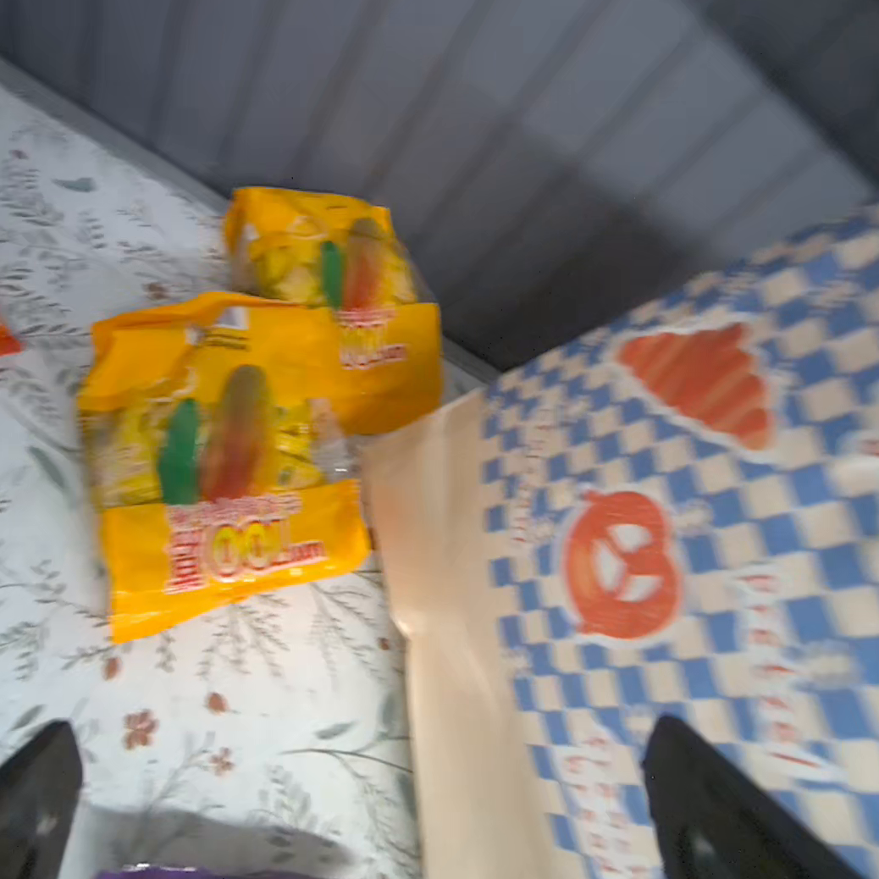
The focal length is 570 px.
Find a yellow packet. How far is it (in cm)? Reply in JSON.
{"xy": [222, 480], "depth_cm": 29.4}
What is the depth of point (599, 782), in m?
0.21
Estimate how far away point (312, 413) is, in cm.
33.8
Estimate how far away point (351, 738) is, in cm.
33.1
